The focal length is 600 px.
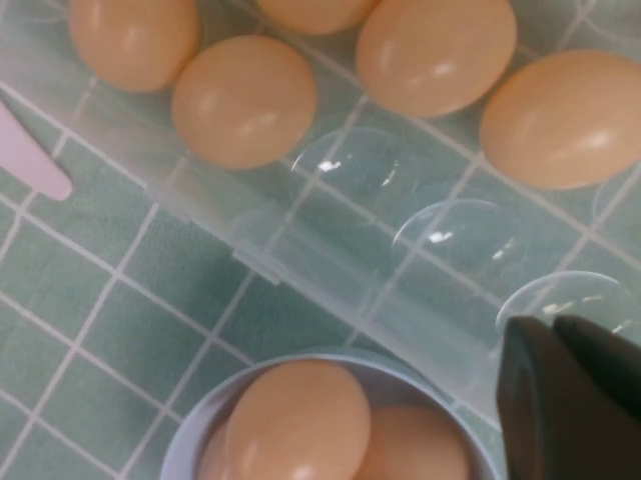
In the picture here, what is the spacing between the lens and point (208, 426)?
0.23 metres

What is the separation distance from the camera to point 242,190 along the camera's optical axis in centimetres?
24.1

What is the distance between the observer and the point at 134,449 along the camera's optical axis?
0.27 metres

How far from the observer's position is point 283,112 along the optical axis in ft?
0.65

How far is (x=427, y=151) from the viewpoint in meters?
0.23

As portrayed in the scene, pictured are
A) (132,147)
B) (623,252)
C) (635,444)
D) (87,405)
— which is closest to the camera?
(635,444)

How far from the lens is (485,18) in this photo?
0.18 meters

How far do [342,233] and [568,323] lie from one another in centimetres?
13.3

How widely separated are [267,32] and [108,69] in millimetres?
61

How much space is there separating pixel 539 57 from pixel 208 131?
118 millimetres

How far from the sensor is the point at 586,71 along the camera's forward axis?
0.595 feet

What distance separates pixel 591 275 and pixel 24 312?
232mm

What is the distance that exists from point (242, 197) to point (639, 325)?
0.16 metres

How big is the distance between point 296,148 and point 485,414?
127 millimetres

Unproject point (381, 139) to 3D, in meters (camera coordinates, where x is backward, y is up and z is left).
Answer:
(-0.229, 0.041, -0.026)

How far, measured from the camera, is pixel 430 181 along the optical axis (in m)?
0.23

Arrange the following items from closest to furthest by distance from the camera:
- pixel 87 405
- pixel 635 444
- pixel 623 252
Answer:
pixel 635 444 < pixel 623 252 < pixel 87 405

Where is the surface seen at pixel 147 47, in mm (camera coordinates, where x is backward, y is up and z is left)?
(-200, 66, 54)

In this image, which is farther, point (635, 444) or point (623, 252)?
point (623, 252)

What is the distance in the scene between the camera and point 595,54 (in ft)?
0.60

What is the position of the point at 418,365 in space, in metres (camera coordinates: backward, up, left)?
(-0.239, -0.047, -0.042)

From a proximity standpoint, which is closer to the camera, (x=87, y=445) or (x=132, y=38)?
(x=132, y=38)

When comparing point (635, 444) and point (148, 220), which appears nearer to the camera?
point (635, 444)
